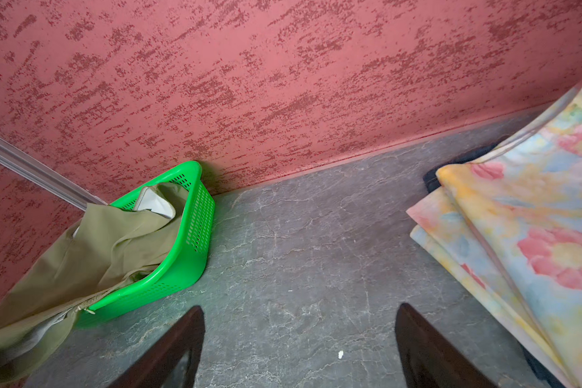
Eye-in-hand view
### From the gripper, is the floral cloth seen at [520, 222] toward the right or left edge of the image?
right

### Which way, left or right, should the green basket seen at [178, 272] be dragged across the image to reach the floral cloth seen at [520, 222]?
right

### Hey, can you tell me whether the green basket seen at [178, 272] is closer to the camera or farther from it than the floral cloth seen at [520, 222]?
farther

